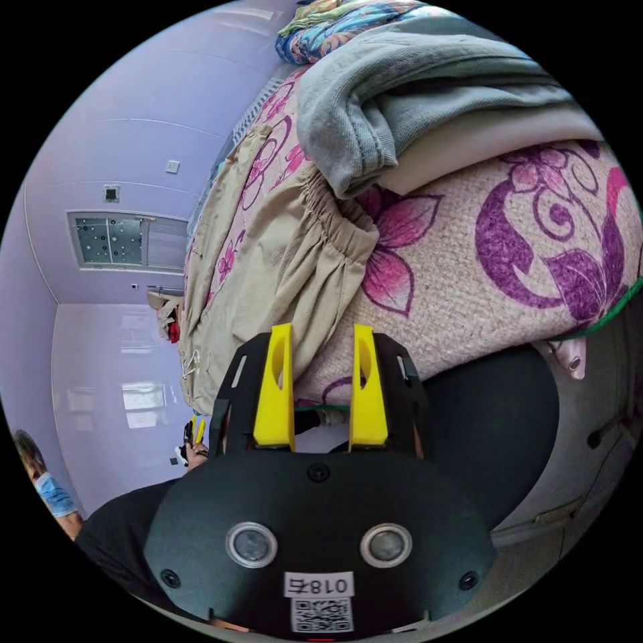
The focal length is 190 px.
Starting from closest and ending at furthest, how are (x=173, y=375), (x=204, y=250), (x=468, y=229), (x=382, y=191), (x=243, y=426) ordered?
1. (x=243, y=426)
2. (x=468, y=229)
3. (x=382, y=191)
4. (x=204, y=250)
5. (x=173, y=375)

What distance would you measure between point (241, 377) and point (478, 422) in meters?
0.14

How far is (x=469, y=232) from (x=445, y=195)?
0.099 ft

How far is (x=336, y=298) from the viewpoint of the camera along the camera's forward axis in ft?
0.46

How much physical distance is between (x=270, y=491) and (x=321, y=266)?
5.40 inches

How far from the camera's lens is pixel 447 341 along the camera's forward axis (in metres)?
0.10

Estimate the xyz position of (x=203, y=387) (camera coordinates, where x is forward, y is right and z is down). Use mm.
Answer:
(500, -371, 184)

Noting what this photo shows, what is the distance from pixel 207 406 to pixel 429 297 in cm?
62.2

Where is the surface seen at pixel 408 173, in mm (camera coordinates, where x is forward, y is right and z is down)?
(84, 51, -93)

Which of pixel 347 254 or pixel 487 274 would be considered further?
pixel 347 254

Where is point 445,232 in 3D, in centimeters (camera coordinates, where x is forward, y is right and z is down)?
(9.4, 7.6, -5.9)

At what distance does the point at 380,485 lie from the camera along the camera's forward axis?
41 mm

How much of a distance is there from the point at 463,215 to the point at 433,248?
0.03m

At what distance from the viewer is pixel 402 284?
119mm

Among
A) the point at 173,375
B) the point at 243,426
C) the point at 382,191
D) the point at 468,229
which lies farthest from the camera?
the point at 173,375

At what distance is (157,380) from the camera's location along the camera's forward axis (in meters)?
1.71

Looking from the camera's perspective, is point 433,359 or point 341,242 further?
point 341,242

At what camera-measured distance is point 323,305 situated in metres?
0.14

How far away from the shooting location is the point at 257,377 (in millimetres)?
81

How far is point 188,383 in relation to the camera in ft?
2.03

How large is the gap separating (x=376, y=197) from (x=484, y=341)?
12.7 centimetres

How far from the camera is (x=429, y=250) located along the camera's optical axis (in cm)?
10.3

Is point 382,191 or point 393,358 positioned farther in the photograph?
point 382,191
